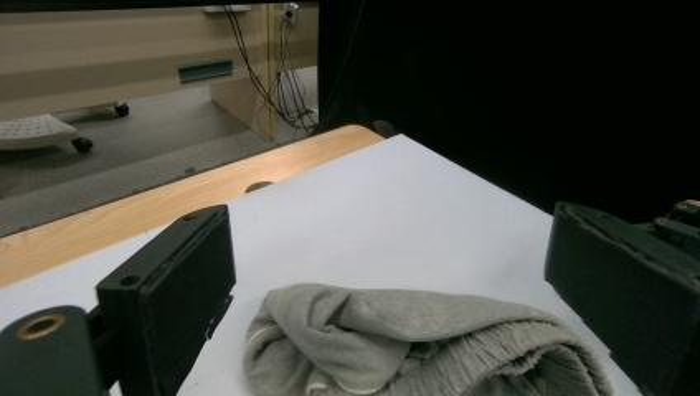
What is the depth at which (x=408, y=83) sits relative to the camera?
1519 millimetres

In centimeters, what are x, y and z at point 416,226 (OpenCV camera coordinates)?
(7.8, 3.4, 40.9)

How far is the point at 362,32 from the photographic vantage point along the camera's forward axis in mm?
1324

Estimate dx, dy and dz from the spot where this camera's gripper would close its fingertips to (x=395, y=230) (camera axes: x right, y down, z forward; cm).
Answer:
(4.1, 3.0, 28.8)

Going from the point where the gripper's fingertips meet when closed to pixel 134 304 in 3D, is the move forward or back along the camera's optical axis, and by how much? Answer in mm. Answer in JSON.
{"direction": "back", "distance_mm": 53}

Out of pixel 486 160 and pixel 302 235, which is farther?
pixel 486 160

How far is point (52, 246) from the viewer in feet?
1.163

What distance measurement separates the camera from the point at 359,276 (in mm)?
343

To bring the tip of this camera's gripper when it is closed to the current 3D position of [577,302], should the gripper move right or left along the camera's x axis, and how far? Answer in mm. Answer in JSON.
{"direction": "right", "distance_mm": 43}

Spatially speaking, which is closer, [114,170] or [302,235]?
[302,235]

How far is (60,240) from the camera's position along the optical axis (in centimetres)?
36.2

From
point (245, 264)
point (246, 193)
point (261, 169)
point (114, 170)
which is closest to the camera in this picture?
point (245, 264)

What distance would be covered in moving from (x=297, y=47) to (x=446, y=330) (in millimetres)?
1572

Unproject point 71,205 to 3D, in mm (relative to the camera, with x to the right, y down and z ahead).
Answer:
(-967, 29, 1237)

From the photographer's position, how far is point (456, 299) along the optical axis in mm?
250

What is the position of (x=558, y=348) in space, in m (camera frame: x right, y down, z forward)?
(0.116, 0.084, 0.195)

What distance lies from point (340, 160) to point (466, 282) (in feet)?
0.789

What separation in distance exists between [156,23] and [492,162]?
124.8cm

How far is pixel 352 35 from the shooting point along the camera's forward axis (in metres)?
1.312

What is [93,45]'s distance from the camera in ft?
3.605

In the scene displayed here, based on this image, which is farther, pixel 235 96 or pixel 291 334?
pixel 235 96

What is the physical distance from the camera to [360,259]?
1.181 ft

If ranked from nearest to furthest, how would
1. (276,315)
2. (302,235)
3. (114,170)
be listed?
(276,315)
(302,235)
(114,170)

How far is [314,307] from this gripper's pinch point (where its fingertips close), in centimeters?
13.0

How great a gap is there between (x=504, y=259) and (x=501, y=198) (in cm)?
11.6

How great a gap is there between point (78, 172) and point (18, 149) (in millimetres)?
238

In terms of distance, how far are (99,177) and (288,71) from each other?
0.878 m
